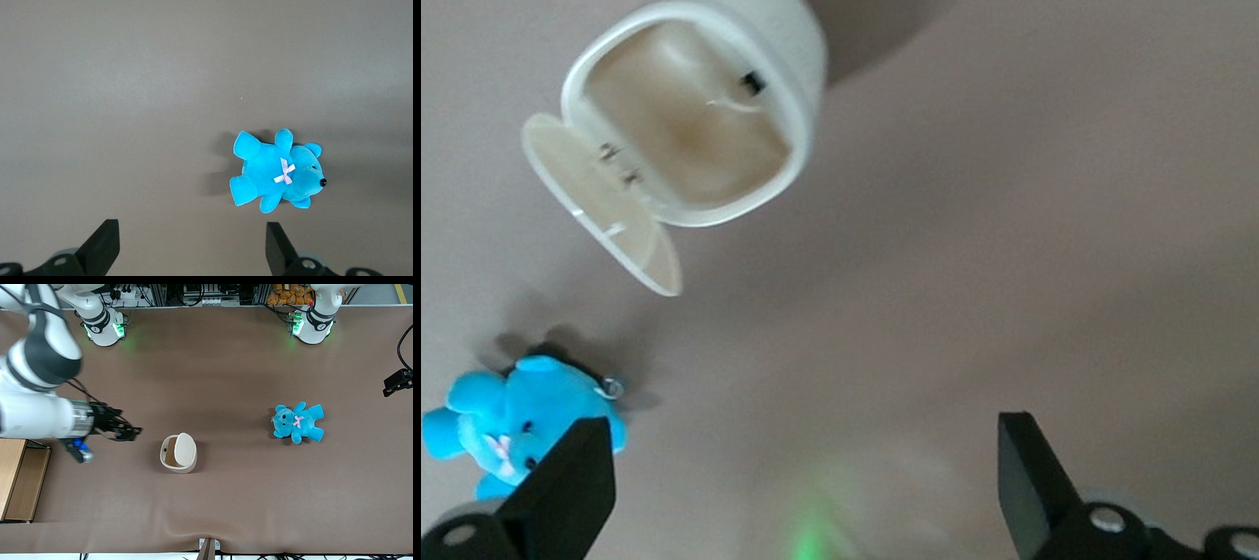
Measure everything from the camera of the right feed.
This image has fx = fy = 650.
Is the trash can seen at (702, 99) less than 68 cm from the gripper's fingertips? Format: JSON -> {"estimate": true}
